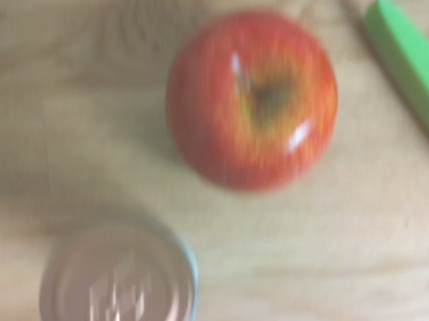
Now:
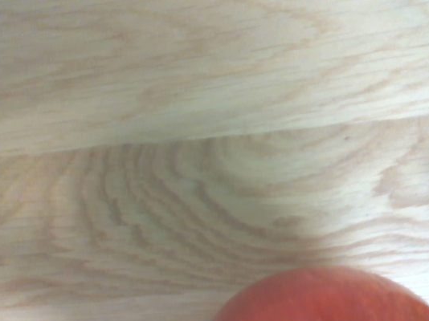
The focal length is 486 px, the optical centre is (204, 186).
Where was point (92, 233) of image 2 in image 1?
[130, 49]
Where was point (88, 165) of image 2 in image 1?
[129, 9]
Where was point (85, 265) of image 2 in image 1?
[125, 69]
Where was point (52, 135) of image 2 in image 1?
out of view
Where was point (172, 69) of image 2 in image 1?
out of view
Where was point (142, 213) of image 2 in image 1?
[161, 38]
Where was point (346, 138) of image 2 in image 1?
out of view
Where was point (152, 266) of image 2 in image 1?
[166, 70]
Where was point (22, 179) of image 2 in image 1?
[89, 17]
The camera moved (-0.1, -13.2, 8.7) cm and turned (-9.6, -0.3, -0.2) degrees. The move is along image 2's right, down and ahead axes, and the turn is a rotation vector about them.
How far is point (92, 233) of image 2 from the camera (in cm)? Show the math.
In image 1: (130, 49)
Lens distortion: small
Corrected for the turn = (130, 49) rotated by (9.6, 0.3, 0.2) degrees = (129, -44)
Disparity in y = -44 - 233 = -277 px
Pixels from centre = -44 - 186 = -230 px
Depth = (focal length × move down - pixels from centre × move ahead) / disparity = (486 × (-13.2) - (-230) × 8.7) / (-277) = (-6415.2 - (-2001)) / (-277) = -4414.2 / (-277) = 15.9 cm
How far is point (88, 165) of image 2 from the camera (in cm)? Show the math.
In image 1: (129, 9)
Lens distortion: small
Corrected for the turn = (129, 9) rotated by (9.6, 0.3, 0.2) degrees = (126, -90)
Disparity in y = -90 - 165 = -255 px
Pixels from centre = -90 - 186 = -276 px
Depth = (focal length × move down - pixels from centre × move ahead) / disparity = (486 × (-13.2) - (-276) × 8.7) / (-255) = (-6415.2 - (-2401.2)) / (-255) = -4014 / (-255) = 15.7 cm
